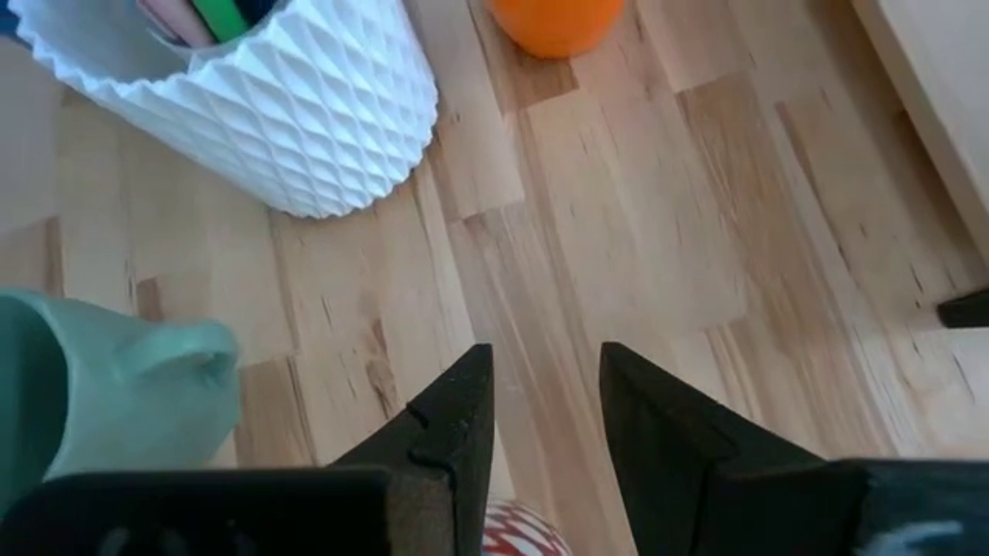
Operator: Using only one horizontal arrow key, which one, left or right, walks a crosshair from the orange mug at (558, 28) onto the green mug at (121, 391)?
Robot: left
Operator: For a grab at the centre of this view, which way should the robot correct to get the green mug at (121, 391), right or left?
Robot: left
